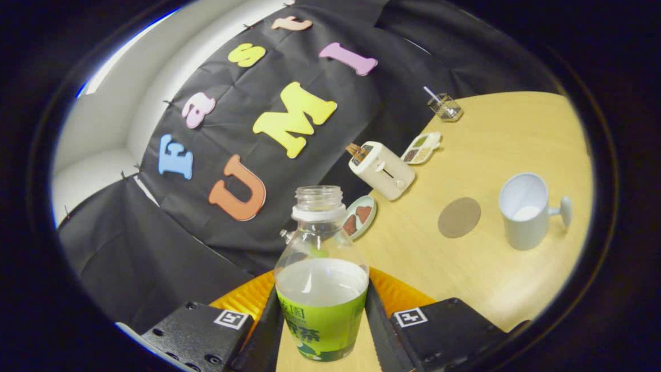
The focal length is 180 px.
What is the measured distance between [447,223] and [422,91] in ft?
2.592

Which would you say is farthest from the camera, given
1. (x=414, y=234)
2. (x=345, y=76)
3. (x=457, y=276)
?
(x=345, y=76)

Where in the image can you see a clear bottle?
(320, 271)

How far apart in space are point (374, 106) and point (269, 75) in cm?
55.9

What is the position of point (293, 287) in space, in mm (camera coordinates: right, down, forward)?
(-21, 66, 88)

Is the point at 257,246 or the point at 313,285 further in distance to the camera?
the point at 257,246

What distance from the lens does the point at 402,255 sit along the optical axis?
347mm

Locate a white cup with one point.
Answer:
(525, 212)

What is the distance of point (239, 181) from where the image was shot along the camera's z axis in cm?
81.6

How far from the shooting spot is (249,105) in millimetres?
761

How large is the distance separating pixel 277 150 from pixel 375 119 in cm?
47.2

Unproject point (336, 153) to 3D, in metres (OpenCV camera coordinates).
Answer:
(0.027, -0.163, 0.780)

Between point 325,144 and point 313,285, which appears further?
point 325,144

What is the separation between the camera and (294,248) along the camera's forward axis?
0.340 ft

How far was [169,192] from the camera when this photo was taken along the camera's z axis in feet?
2.562

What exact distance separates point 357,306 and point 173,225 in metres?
1.098

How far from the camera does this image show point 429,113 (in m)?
0.733

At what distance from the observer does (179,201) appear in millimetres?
784

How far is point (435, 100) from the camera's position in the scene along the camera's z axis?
1.754ft
